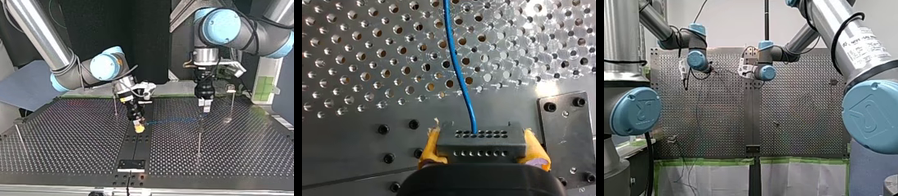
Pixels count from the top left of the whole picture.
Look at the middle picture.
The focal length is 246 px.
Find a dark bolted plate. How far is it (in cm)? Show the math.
Pixel: (566, 134)
Opposite edges: (544, 144), (592, 137)
Size in pixels = sqrt((592 - 544)^2 + (144 - 137)^2) = 49 px
Real size ≈ 5.1 cm
Depth = focal length * real size / size in pixels = 246 * 5.1 / 49 = 25.6 cm
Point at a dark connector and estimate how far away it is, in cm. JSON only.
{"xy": [480, 142], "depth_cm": 11.1}
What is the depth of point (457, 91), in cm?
25.2
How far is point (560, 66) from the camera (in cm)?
25.6
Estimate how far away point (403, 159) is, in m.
0.26
